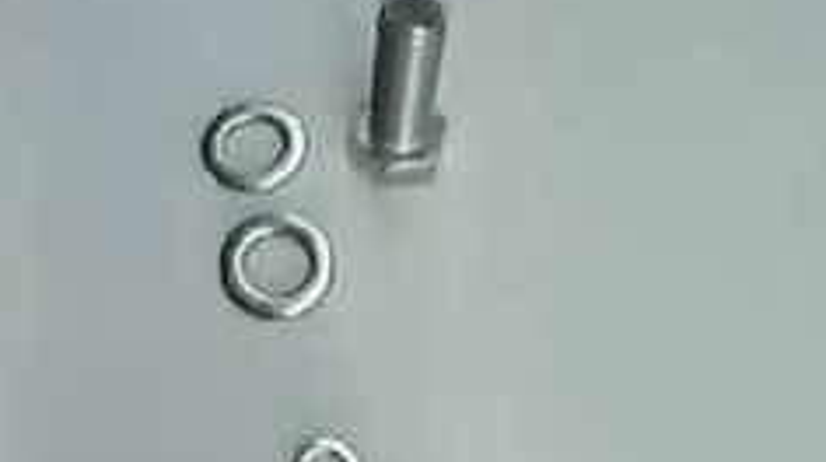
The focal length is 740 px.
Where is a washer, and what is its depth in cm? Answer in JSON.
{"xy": [278, 264], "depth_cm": 23.2}
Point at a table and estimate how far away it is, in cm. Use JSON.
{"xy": [785, 89], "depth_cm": 28.4}
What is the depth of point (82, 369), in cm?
21.3
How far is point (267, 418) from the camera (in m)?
0.209
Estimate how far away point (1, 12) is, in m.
0.288
